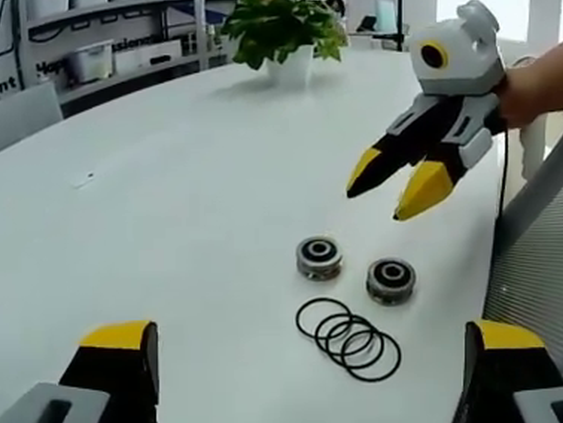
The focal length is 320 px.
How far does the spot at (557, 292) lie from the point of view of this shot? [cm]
Approx. 18.6 cm.

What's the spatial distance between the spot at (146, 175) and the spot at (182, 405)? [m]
Approx. 0.386 m.

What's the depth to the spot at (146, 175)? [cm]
Approx. 48.6 cm.

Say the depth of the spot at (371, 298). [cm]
Approx. 25.4 cm.

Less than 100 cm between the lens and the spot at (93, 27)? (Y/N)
N.

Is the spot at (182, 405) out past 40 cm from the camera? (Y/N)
N.

